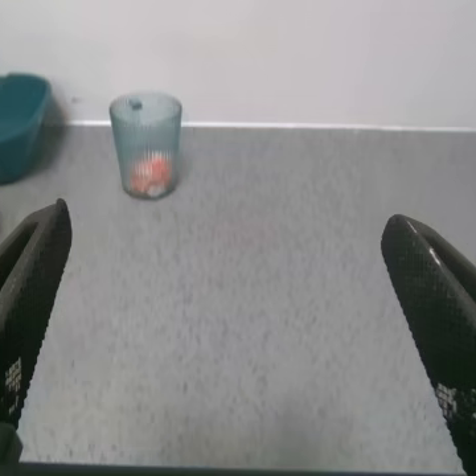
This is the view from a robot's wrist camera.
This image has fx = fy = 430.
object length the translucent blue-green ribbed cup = 13.1 cm
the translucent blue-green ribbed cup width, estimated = 7.2 cm
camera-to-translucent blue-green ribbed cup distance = 47.2 cm
